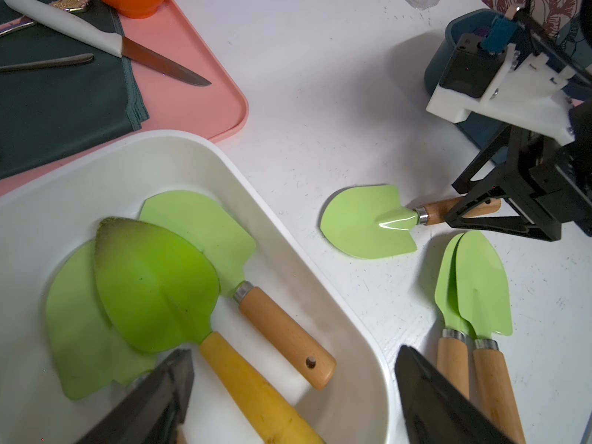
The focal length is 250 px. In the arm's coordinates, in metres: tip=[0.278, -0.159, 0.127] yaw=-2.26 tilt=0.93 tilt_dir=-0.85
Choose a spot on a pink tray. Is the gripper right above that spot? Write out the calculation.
Pink tray: at (207, 111)
Going straight down, the gripper lands at: (266, 350)
Error right in the picture ≈ -0.074 m
Error up in the picture ≈ 0.217 m
Picture right, in the arm's axes = (cos(yaw), sin(yaw)) = (cos(-2.26), sin(-2.26)) = (-0.636, -0.772)
Picture up, in the arm's axes = (-sin(yaw), cos(yaw)) = (0.772, -0.636)
Move = error right * picture right + error up * picture up = -0.074 * (-0.636, -0.772) + 0.217 * (0.772, -0.636) = (0.215, -0.081) m
Goal = tip + move = (0.278, -0.159) + (0.215, -0.081) = (0.493, -0.240) m
Length of the move = sqrt(0.215^2 + (-0.081)^2) = 0.230 m
Lined up (within 0.02 m)? 0.230 >= 0.02, so no
